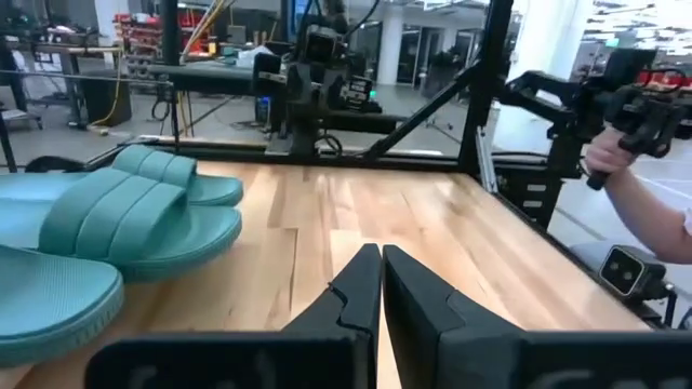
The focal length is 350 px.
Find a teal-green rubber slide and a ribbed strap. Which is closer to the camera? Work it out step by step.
Teal-green rubber slide: pixel (61, 292), depth ≈ 23.4 cm
Ribbed strap: pixel (157, 165), depth ≈ 35.3 cm
Depths: 23.4 < 35.3
Answer: teal-green rubber slide
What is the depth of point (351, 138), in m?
0.79
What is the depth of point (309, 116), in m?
0.71
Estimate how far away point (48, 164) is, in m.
0.53
